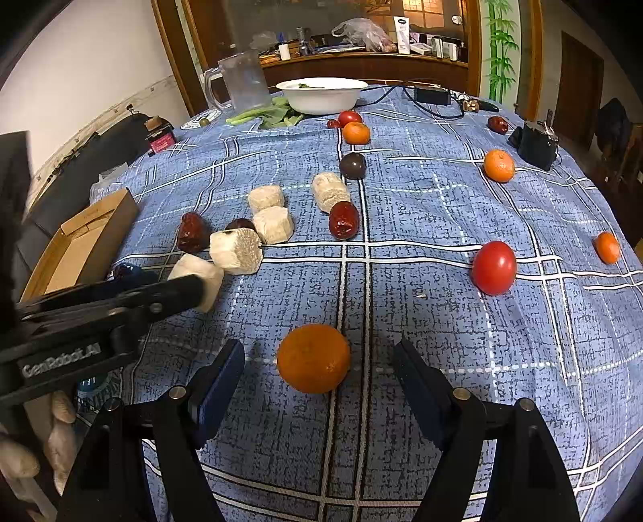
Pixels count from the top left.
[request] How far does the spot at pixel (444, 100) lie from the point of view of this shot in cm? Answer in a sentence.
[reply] That's 35.2cm.
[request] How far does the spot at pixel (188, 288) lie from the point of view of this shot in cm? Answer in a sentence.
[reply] That's 11.9cm.
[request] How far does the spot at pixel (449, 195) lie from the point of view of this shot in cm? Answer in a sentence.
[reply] That's 18.1cm.
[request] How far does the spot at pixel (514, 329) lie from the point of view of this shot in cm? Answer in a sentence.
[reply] That's 11.0cm.
